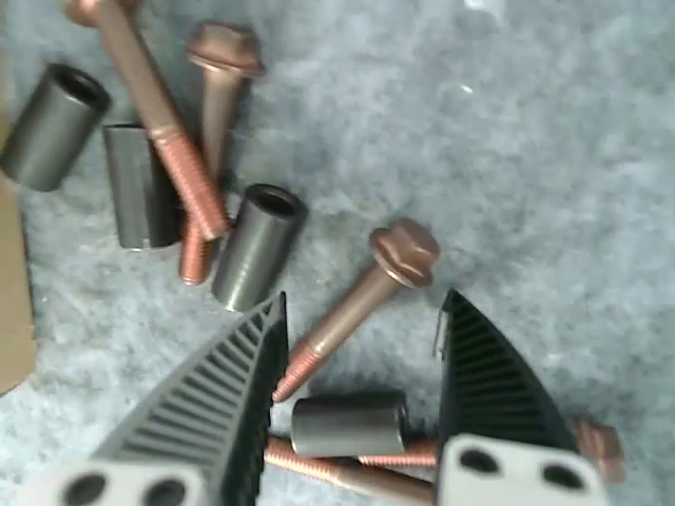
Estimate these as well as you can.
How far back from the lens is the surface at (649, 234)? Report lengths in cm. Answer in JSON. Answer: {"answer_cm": 11.6}
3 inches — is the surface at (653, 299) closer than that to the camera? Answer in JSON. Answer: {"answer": false}
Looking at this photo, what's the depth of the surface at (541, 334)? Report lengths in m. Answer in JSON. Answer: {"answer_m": 0.130}
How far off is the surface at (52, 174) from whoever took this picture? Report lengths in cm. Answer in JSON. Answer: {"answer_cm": 14.1}
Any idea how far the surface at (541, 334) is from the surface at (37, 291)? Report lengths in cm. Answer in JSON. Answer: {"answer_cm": 16.6}
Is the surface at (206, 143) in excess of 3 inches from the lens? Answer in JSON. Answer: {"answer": true}
